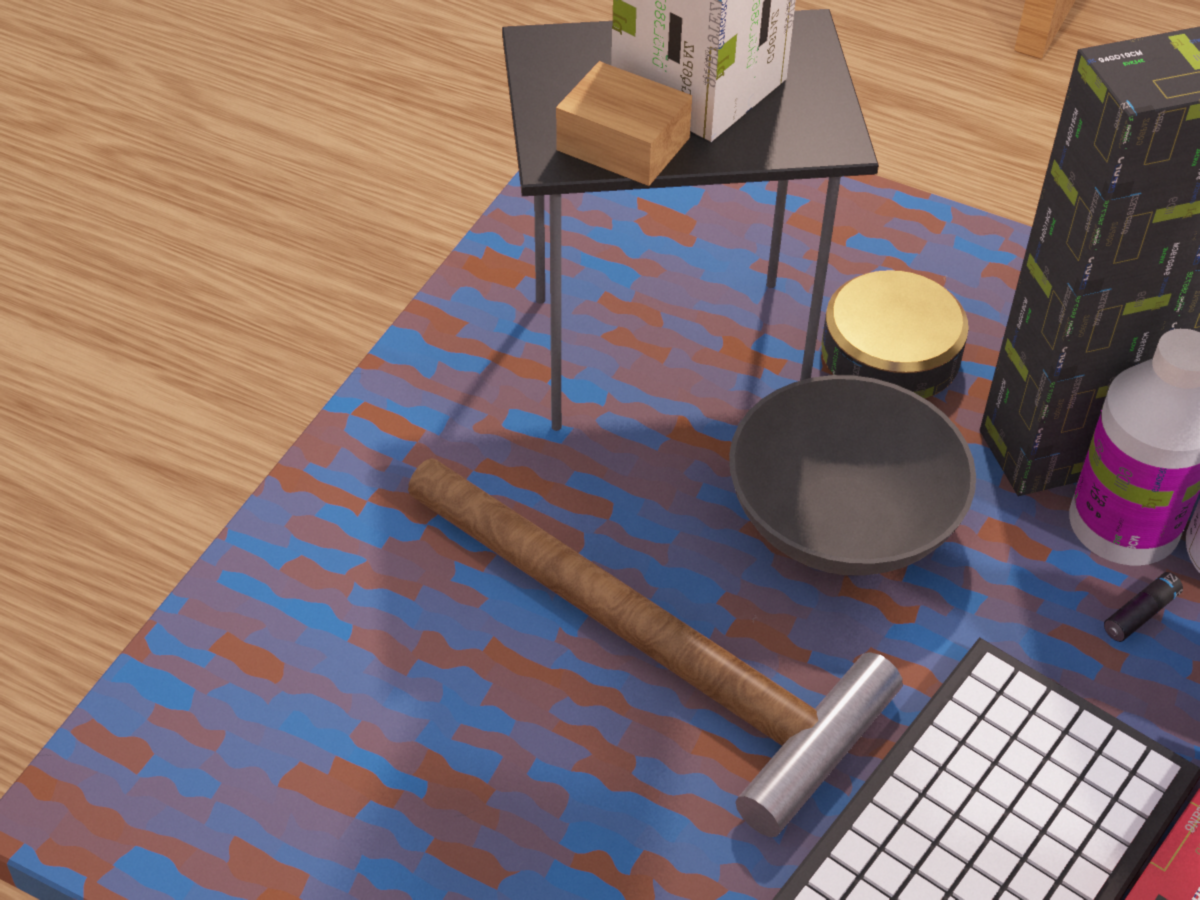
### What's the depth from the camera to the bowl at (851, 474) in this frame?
The bowl at (851, 474) sits 41.8 in from the camera.

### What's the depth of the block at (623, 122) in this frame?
The block at (623, 122) sits 36.1 in from the camera.

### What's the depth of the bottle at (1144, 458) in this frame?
The bottle at (1144, 458) sits 38.0 in from the camera.

